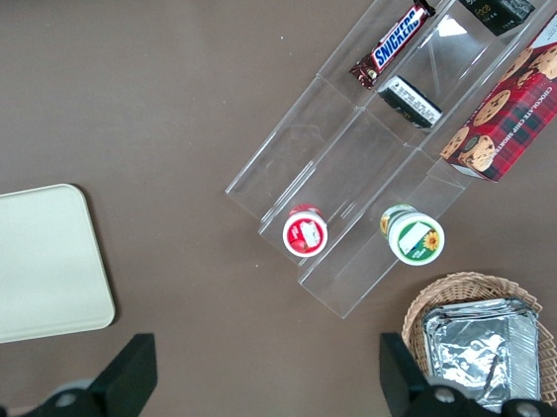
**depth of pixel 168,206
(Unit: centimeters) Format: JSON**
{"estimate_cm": 64.9}

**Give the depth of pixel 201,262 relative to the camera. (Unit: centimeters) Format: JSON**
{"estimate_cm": 66.2}

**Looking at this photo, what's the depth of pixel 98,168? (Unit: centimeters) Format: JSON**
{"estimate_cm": 64.5}

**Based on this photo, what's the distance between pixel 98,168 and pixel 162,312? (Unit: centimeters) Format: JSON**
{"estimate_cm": 26.4}

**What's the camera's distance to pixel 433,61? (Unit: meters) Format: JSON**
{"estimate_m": 0.564}

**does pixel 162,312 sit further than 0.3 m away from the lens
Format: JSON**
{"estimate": true}

